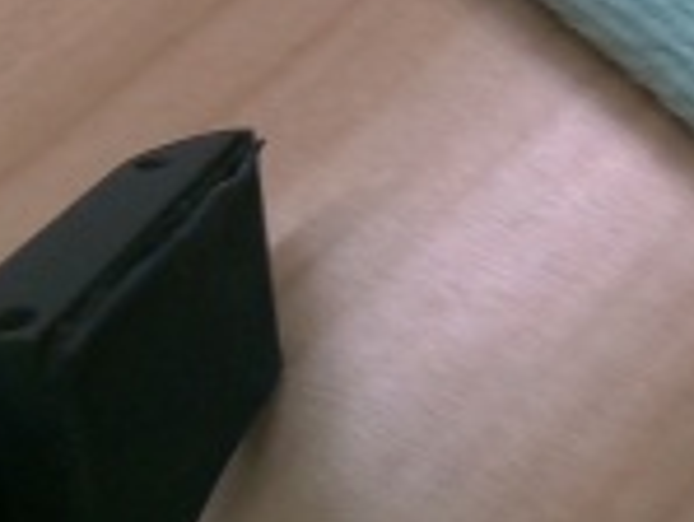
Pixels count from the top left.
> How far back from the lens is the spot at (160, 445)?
0.077 m
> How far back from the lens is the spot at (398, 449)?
0.101 m
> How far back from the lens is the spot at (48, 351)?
0.068 m
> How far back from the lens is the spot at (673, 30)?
0.108 m
